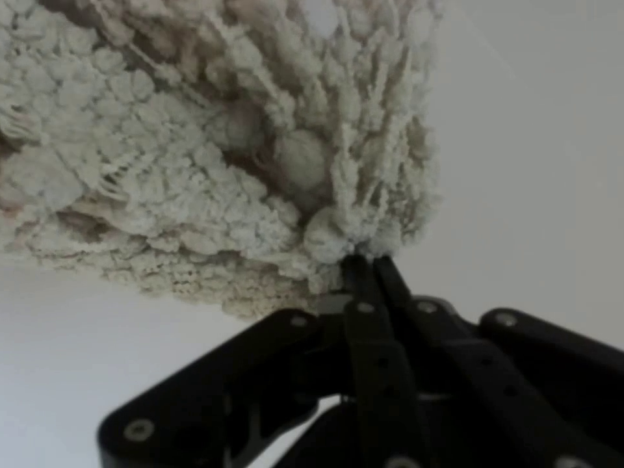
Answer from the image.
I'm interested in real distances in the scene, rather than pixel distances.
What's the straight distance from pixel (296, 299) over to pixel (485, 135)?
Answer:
48.8 cm
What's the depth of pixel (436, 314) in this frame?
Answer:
12.6 cm
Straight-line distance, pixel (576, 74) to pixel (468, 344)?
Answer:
60.3 cm
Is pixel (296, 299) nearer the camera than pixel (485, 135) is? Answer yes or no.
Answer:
yes
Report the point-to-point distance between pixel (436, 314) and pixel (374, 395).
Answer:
4.5 cm
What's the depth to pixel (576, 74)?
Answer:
59.4 cm
